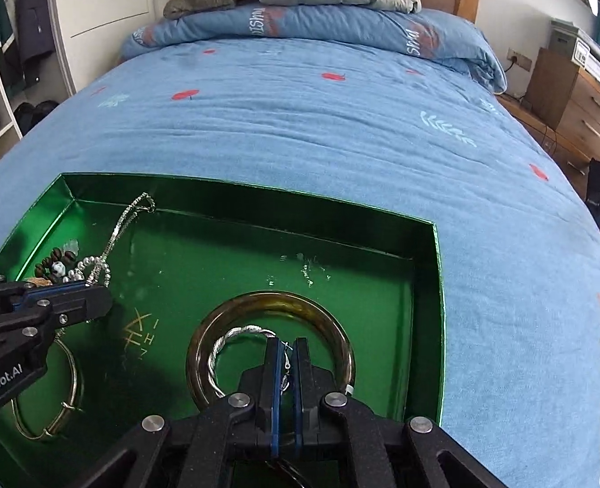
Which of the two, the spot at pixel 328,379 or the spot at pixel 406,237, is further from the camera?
the spot at pixel 406,237

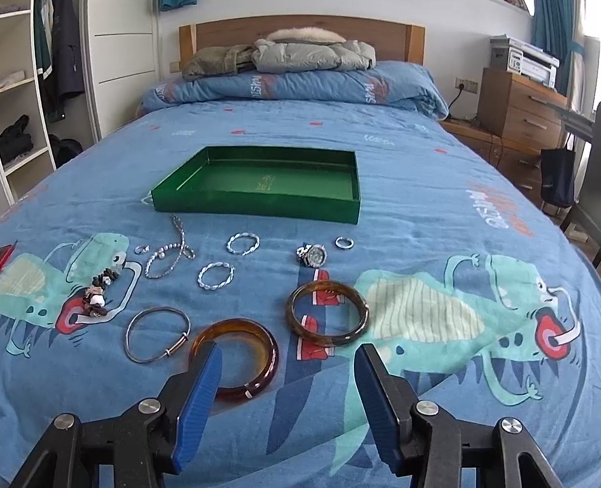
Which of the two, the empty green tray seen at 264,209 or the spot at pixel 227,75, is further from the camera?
the spot at pixel 227,75

